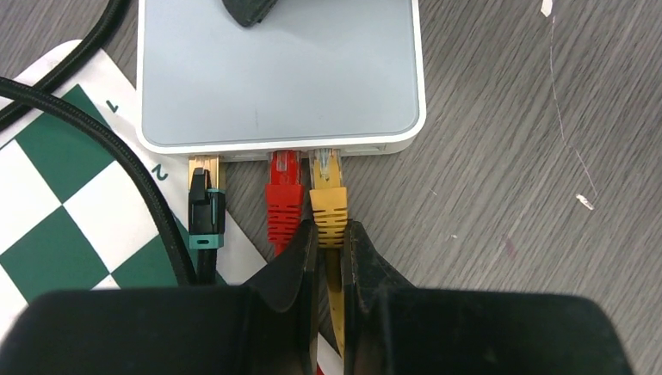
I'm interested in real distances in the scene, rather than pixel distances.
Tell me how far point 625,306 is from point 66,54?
257mm

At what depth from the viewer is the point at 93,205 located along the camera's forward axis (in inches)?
6.28

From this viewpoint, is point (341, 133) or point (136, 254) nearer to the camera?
point (341, 133)

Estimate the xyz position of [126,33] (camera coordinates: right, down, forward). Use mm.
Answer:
(-90, -68, 163)

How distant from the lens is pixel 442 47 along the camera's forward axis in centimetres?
15.3

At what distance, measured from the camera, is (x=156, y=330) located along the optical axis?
32mm

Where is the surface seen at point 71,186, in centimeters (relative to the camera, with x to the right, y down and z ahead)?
(-11.2, -0.1, 16.1)

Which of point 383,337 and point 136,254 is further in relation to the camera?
point 136,254

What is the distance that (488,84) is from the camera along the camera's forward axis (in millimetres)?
152

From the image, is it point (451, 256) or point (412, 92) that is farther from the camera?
point (451, 256)

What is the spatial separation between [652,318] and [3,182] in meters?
0.28

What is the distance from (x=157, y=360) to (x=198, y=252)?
12.0 cm

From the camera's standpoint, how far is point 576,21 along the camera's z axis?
5.92 inches

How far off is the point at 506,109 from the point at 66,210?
191mm

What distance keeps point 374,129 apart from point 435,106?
38 mm

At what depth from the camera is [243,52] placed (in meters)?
0.13

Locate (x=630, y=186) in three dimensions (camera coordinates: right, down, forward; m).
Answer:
(0.121, -0.001, 0.147)

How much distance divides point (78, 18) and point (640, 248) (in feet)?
0.84

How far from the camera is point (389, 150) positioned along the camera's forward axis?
14.5cm

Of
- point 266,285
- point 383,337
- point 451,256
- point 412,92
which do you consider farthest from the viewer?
point 451,256

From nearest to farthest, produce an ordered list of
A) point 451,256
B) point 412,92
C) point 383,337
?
1. point 383,337
2. point 412,92
3. point 451,256

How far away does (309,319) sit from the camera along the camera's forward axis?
0.09 meters

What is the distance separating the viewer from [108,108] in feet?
0.53
